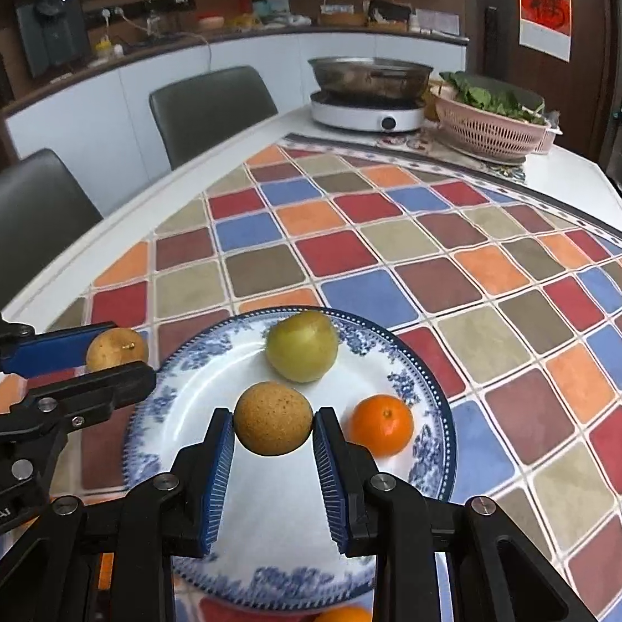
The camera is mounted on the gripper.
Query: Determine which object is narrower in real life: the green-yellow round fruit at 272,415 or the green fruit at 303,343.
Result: green-yellow round fruit
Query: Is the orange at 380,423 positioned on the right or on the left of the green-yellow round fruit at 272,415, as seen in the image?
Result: right
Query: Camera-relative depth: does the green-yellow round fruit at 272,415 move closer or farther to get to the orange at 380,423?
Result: farther
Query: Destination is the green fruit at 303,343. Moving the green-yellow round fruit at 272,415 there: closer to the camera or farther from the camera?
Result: farther
